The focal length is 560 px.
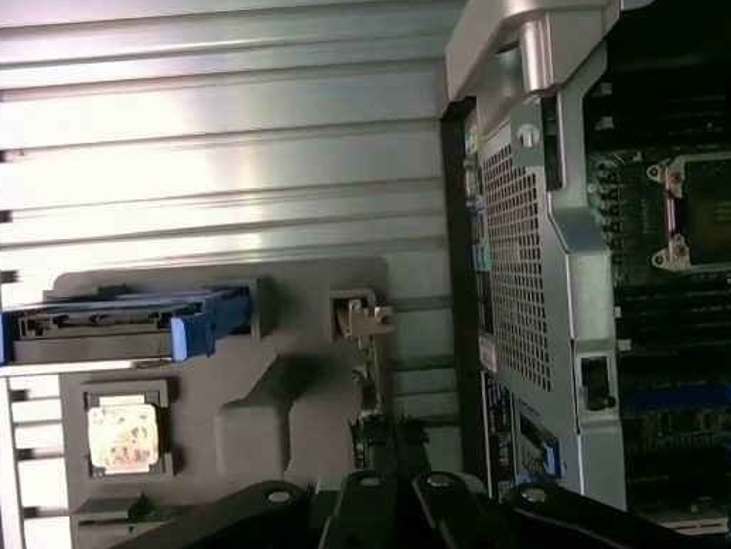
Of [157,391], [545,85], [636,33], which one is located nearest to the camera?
[545,85]

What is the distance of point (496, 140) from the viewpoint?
282mm

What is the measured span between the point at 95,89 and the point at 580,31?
1.006 feet

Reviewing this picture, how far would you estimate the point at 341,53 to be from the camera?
365mm

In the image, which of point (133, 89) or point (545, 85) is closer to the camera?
point (545, 85)

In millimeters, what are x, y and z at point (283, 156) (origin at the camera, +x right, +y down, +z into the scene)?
(-54, -78, 369)

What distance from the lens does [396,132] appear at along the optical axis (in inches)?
14.49

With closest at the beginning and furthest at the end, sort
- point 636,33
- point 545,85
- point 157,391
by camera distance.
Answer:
1. point 545,85
2. point 636,33
3. point 157,391

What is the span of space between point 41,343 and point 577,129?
226mm

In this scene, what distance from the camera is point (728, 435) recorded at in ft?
1.184

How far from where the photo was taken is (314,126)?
14.48 inches

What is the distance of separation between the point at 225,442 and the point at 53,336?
0.260 ft

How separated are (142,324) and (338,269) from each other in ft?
0.554

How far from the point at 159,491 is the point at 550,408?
26.6cm

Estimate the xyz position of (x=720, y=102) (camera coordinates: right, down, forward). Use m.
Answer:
(0.226, -0.110, 0.352)

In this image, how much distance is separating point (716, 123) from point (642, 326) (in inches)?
5.41

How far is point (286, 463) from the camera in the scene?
9.08 inches

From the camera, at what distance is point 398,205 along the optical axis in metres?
0.371

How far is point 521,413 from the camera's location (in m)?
0.346

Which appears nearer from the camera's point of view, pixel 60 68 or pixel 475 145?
pixel 475 145

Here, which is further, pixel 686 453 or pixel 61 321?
pixel 686 453

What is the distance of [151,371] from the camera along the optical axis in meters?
0.364

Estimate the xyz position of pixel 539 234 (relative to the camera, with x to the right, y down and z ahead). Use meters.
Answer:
(0.071, -0.017, 0.229)
